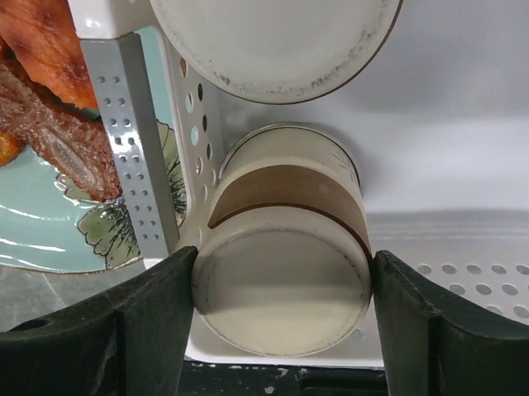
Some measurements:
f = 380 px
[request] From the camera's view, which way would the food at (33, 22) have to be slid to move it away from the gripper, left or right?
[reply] left
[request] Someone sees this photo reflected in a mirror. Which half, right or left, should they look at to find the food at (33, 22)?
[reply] right
